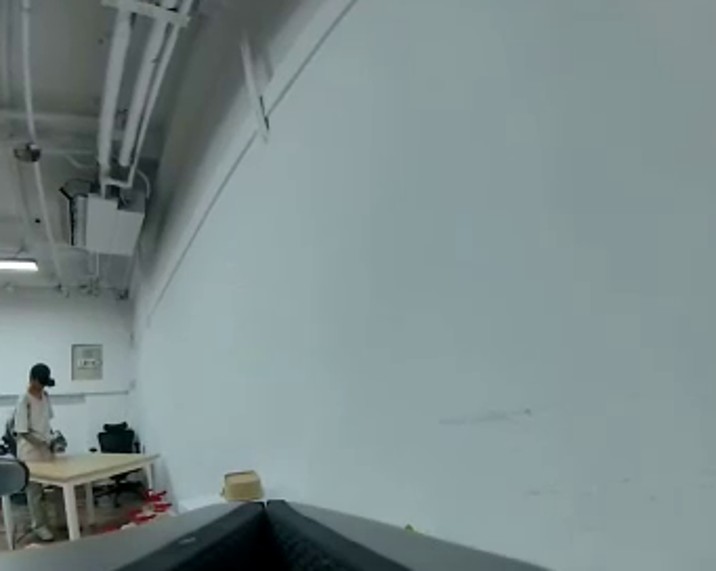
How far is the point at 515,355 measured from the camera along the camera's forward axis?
19.02 inches

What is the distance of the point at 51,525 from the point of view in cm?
151.9

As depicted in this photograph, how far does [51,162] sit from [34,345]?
303.3 centimetres

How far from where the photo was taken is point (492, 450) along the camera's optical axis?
475mm

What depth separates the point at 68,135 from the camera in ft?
6.447

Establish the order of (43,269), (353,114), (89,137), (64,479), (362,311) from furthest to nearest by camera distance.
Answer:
(43,269) → (89,137) → (64,479) → (353,114) → (362,311)

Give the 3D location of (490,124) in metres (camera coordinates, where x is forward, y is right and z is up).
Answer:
(0.549, 0.239, 0.281)

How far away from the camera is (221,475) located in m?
1.225

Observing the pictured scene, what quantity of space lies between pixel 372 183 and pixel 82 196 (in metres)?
2.731

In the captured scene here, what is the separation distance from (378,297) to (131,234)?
304.7 centimetres

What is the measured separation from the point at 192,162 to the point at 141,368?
282.1 centimetres

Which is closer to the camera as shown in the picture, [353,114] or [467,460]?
[467,460]

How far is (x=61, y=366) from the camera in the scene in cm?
329.6

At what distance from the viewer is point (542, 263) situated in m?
0.475

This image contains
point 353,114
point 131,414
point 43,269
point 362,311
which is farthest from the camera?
point 131,414

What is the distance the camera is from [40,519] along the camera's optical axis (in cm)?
141.0

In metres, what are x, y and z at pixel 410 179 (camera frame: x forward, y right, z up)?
(0.670, 0.112, 0.218)

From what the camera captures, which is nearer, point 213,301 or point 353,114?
point 353,114

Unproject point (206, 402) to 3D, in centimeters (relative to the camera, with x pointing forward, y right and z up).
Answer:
(142.7, -77.2, -60.3)

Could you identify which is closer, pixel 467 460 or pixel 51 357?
pixel 467 460

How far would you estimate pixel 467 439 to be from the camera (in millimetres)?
510

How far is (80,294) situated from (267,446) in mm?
5046

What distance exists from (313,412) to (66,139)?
10.364 ft
